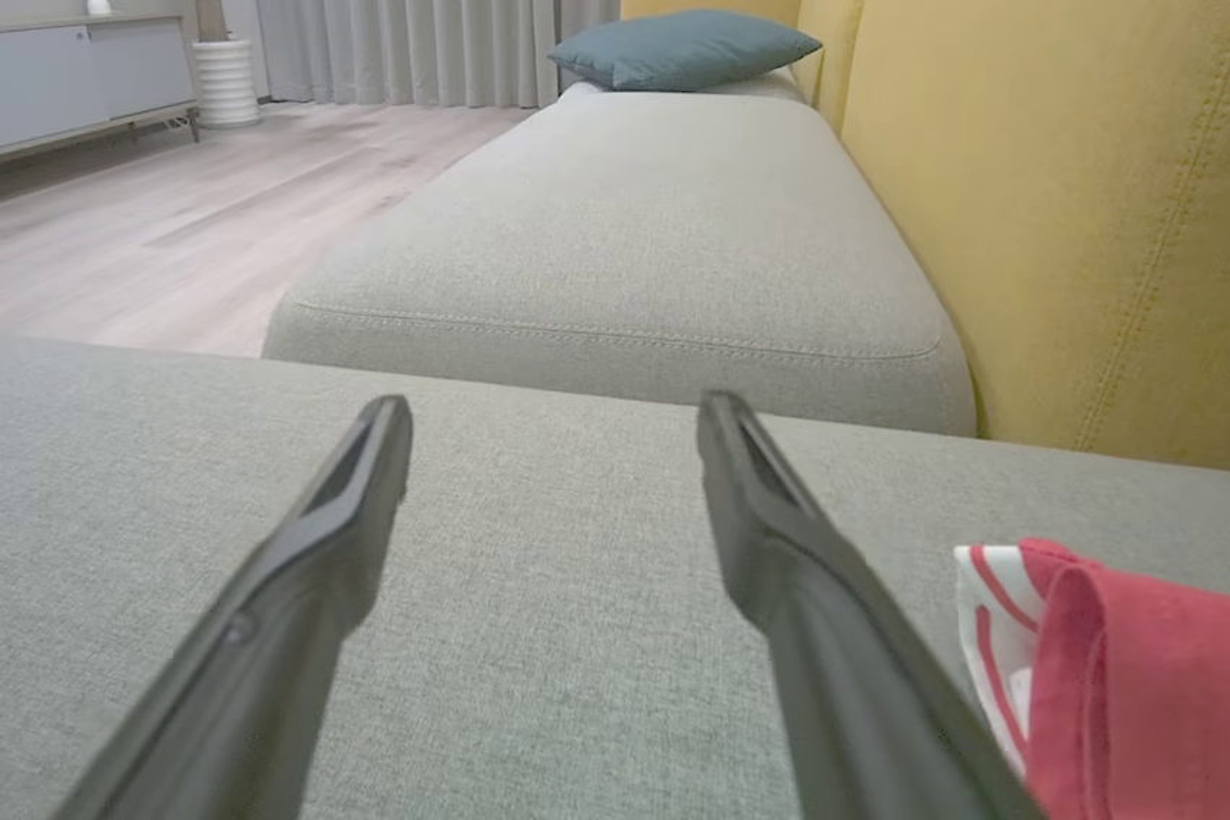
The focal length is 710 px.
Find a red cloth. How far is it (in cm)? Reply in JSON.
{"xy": [1219, 709], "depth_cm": 13.1}
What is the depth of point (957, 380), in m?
0.497
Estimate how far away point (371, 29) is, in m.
3.700
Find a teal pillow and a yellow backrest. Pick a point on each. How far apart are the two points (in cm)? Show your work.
Teal pillow: pixel (699, 49), depth ≈ 149.4 cm
Yellow backrest: pixel (1155, 132), depth ≈ 35.9 cm
Offset in the image plane ≈ 53.3 cm
Depth offset = 149.4 − 35.9 = 113.5 cm
Straight-line distance = √(offset in the image plane² + depth offset²) = √(53.3² + 113.5²) = 125.4 cm
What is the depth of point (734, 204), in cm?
67.4
